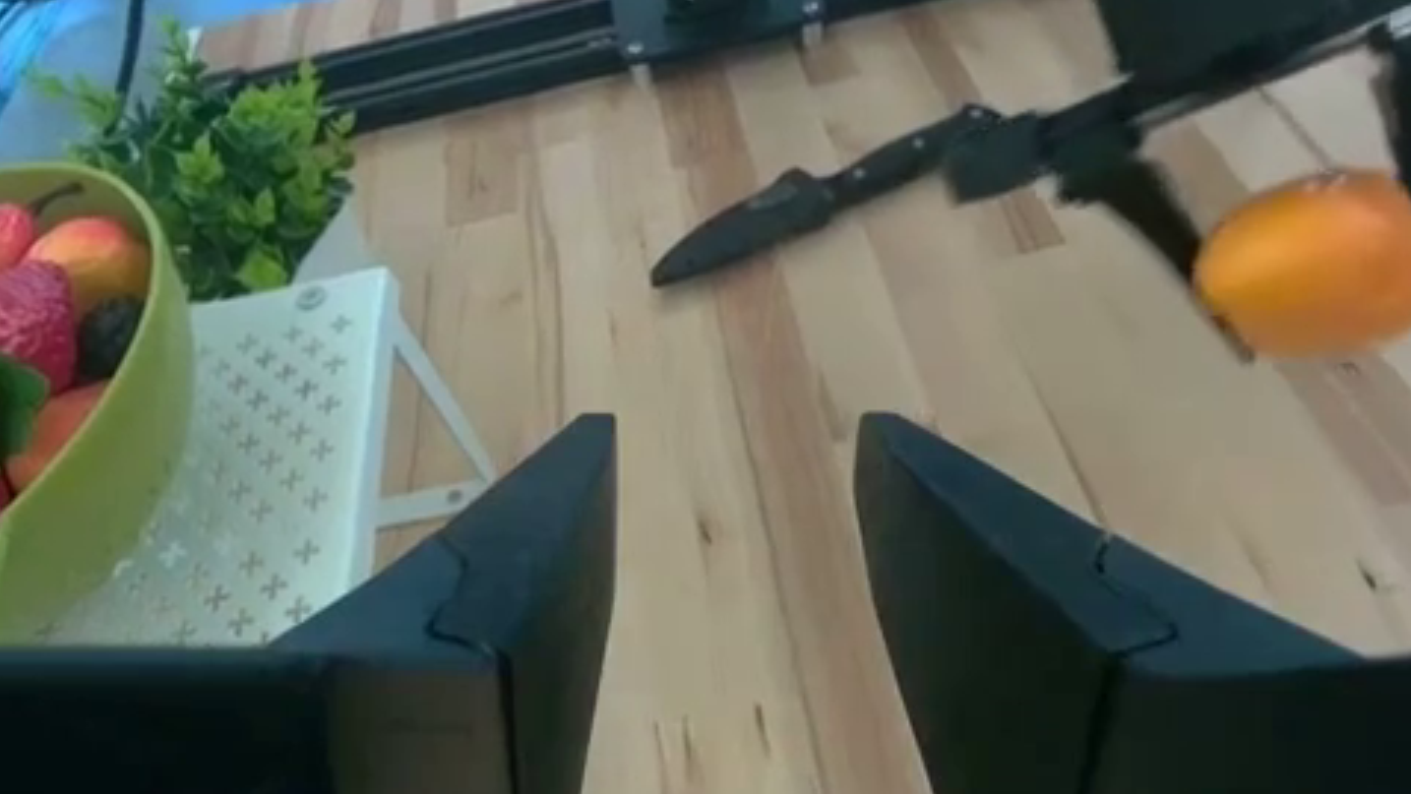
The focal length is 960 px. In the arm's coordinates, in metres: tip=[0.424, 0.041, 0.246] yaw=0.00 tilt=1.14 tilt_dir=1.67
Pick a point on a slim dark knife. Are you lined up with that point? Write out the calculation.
Slim dark knife: at (792, 208)
Spot straight below the gripper: below the picture
Offset right in the picture ~ 0.003 m
Offset up in the picture ~ 0.300 m
Picture right, in the arm's axes = (cos(yaw), sin(yaw)) = (cos(0.00), sin(0.00)) = (1.000, 0.000)
Picture up, in the arm's axes = (-sin(yaw), cos(yaw)) = (0.000, 1.000)
Move = offset right * picture right + offset up * picture up = 0.003 * (1.000, 0.000) + 0.300 * (0.000, 1.000) = (0.003, 0.300) m
New position = tip + move = (0.424, 0.041) + (0.003, 0.300) = (0.427, 0.341) m
Distance to move = sqrt(0.003**2 + 0.300**2) = 0.300 m
Lined up (within 0.02 m)? 0.300 >= 0.02, so no
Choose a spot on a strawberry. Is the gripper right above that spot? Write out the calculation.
Strawberry: at (4, 314)
Spot straight below the gripper: below the picture
Offset right in the picture ~ -0.166 m
Offset up in the picture ~ 0.080 m
Picture right, in the arm's axes = (cos(yaw), sin(yaw)) = (cos(0.00), sin(0.00)) = (1.000, 0.000)
Picture up, in the arm's axes = (-sin(yaw), cos(yaw)) = (0.000, 1.000)
Move = offset right * picture right + offset up * picture up = -0.166 * (1.000, 0.000) + 0.080 * (0.000, 1.000) = (-0.166, 0.080) m
New position = tip + move = (0.424, 0.041) + (-0.166, 0.080) = (0.258, 0.121) m
Distance to move = sqrt((-0.166)**2 + 0.080**2) = 0.184 m
Lined up (within 0.02 m)? 0.184 >= 0.02, so no
